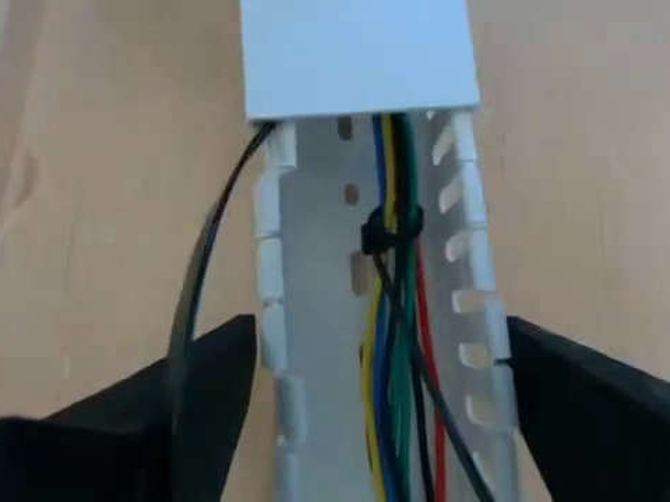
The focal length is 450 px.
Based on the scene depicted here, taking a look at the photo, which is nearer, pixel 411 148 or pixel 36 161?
pixel 411 148

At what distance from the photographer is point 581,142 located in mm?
170

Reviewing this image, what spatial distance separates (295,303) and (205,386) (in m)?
0.07

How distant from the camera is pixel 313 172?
15.4 centimetres

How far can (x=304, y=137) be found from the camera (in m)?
0.15

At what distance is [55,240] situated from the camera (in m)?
0.15

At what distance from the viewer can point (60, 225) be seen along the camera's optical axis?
0.15 metres

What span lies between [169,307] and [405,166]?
8.7 centimetres

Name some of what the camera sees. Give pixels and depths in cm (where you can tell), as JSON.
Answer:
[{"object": "white lid", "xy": [358, 56], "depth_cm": 9.9}, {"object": "cables", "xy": [390, 364]}, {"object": "black ziptie", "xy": [387, 237], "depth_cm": 12.2}]

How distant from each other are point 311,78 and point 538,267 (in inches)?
4.22

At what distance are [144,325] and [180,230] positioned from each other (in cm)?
3.3

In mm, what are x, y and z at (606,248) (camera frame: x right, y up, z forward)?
(97, 1, 163)

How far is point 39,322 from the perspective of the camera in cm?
14.2

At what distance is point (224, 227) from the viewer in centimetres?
15.2

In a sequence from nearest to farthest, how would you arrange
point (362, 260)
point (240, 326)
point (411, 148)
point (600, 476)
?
point (600, 476), point (240, 326), point (411, 148), point (362, 260)

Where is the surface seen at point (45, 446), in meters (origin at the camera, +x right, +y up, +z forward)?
(-0.025, -0.017, 0.038)

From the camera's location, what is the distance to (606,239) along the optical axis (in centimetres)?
16.4

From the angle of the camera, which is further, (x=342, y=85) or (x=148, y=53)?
(x=148, y=53)
